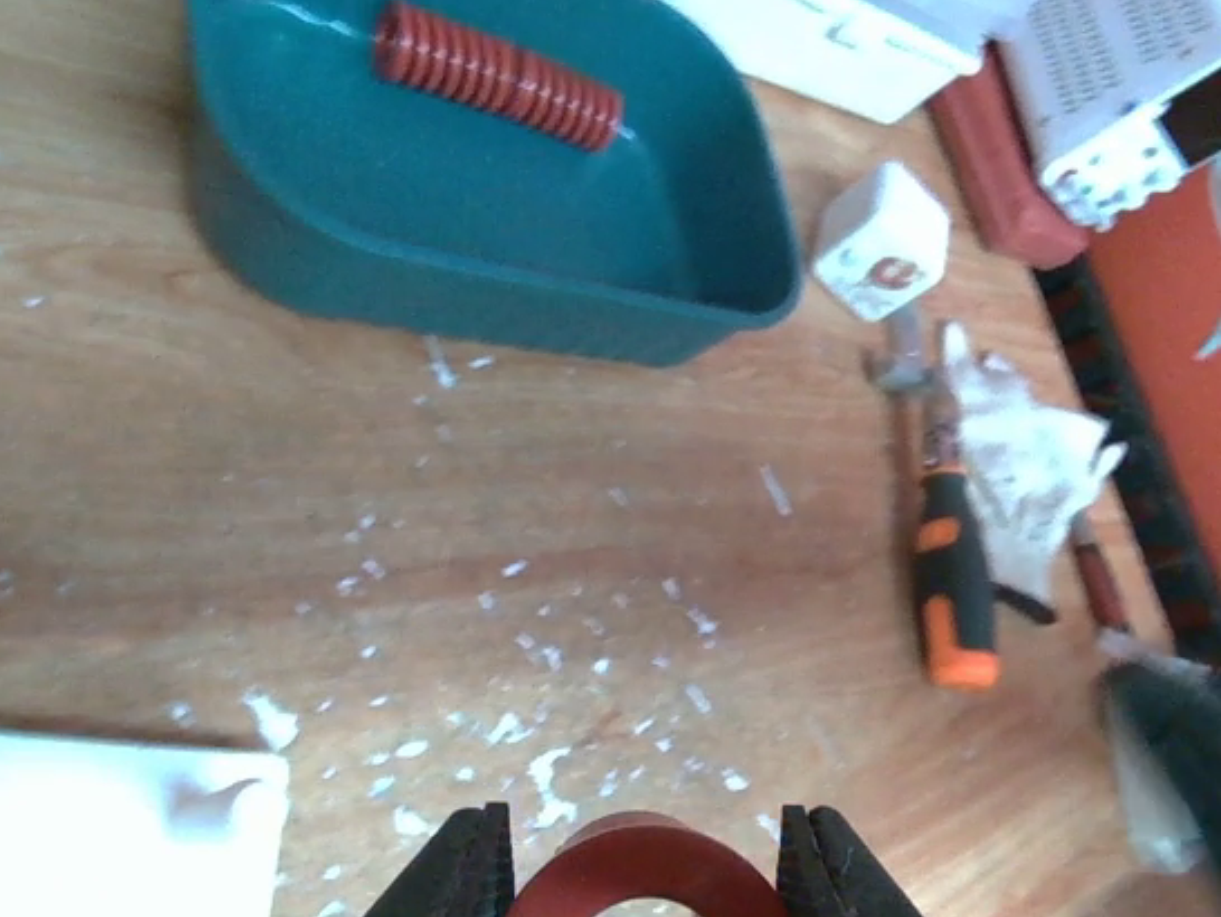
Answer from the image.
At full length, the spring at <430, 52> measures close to 11 cm.
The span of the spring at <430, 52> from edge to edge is 3 cm.
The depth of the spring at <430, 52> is 34 cm.
